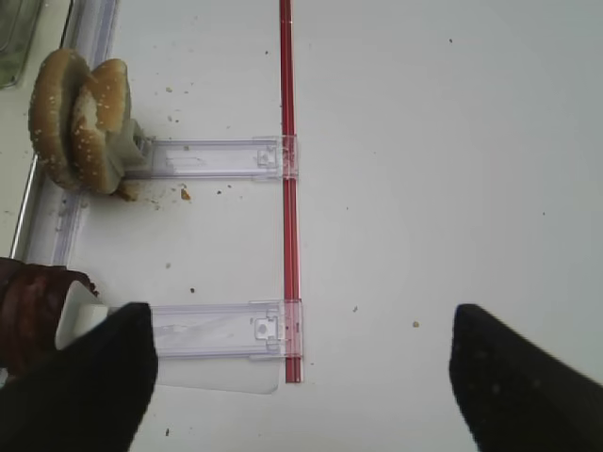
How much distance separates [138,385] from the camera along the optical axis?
108 mm

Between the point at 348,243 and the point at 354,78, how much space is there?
0.157m

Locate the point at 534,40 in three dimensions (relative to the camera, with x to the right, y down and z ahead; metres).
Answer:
(0.217, -0.162, 0.436)

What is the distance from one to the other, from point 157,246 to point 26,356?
0.110m

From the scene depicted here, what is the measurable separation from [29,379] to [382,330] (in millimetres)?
263

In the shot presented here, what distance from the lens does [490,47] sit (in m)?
0.430

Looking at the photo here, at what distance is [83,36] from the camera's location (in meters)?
0.420

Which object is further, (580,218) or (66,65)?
(580,218)

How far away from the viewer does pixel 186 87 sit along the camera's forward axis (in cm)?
40.0

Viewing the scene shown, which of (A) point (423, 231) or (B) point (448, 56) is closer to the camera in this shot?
(A) point (423, 231)

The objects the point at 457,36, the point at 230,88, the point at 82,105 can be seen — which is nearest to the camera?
the point at 82,105

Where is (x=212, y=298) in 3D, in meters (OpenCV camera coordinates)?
(-0.064, 0.060, 0.323)

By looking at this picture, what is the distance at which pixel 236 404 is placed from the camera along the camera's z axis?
0.295 m

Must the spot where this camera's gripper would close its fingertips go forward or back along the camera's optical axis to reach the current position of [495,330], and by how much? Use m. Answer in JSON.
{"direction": "back", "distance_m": 0.019}

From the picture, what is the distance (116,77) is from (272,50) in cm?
16.4

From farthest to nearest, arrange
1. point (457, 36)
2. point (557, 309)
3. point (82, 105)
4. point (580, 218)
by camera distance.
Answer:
1. point (457, 36)
2. point (580, 218)
3. point (557, 309)
4. point (82, 105)

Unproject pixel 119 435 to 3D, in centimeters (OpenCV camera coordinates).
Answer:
(-4.0, 4.8, 9.9)

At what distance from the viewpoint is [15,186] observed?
35.3 cm

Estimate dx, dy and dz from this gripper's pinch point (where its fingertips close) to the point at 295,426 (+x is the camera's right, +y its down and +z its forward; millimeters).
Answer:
(-5, 102, 172)

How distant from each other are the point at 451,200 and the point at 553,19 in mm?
233

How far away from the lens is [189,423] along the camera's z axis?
290 mm

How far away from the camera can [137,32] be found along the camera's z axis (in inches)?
16.67

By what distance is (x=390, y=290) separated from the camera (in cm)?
33.0

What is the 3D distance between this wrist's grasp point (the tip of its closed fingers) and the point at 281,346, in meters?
0.201

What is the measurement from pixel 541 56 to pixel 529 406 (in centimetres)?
42.8

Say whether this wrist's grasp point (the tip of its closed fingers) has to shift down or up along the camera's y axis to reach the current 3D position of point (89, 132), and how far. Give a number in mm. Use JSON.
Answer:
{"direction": "up", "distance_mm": 82}

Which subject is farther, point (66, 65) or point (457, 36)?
point (457, 36)
